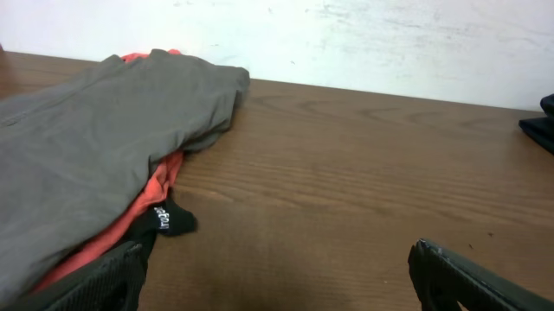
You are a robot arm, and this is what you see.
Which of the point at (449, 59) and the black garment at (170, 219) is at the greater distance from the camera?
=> the point at (449, 59)
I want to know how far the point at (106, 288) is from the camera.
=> 7.4 centimetres
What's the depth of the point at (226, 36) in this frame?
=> 53.9 centimetres
